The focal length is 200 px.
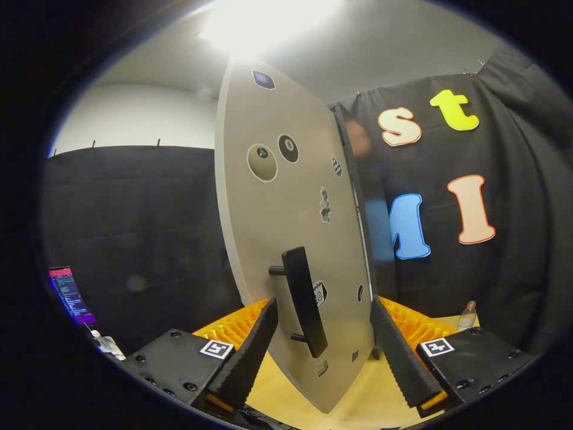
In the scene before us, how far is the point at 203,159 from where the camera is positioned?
1304mm

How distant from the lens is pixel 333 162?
376 mm

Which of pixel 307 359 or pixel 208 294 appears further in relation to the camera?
pixel 208 294

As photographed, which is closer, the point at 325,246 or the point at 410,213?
the point at 325,246

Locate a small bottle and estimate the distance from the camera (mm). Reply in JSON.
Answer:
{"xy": [467, 316], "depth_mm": 327}

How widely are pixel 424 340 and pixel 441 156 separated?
0.782m

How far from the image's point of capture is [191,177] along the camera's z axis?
1210 millimetres

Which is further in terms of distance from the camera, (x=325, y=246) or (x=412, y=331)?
(x=325, y=246)

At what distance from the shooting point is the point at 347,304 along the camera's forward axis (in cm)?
31.2

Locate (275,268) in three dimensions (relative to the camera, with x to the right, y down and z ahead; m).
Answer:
(-0.012, 0.058, 0.182)

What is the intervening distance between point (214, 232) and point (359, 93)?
1238 millimetres

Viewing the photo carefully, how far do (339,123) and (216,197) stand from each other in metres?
1.068

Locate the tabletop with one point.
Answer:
(358,400)

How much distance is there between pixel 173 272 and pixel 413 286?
1224mm

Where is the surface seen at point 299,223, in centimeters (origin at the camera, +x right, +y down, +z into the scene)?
(1.6, 1.2, 24.3)

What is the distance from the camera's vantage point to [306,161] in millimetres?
289

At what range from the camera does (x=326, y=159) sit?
35.0cm

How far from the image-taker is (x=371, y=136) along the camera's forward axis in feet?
2.368

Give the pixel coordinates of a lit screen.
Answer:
[71, 295]

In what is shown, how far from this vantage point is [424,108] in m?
0.556
